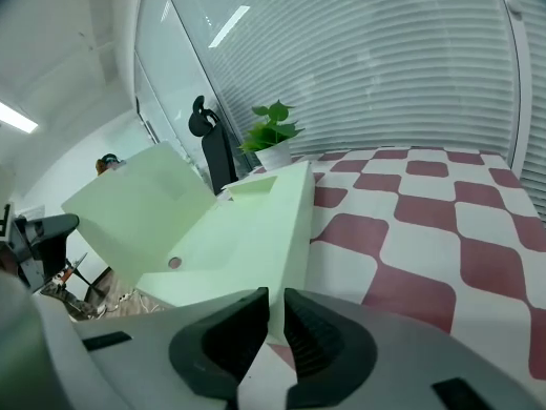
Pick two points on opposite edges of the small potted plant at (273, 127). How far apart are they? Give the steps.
Physical span ≈ 17.5 cm
Endpoints: (261, 163), (282, 104)
Span in the image = √((282 - 261)² + (163 - 104)²) = 63 px
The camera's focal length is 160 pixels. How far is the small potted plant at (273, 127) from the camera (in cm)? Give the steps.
Distance = focal length × physical span / span in the image = 160 × 17.5 / 63 = 44.4 cm
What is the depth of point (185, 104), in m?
0.960
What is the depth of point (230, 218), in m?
0.362
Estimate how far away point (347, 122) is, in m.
0.430
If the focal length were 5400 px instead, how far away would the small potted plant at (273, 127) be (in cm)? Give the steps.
Distance = focal length × physical span / span in the image = 5400 × 17.5 / 63 = 1500.0 cm
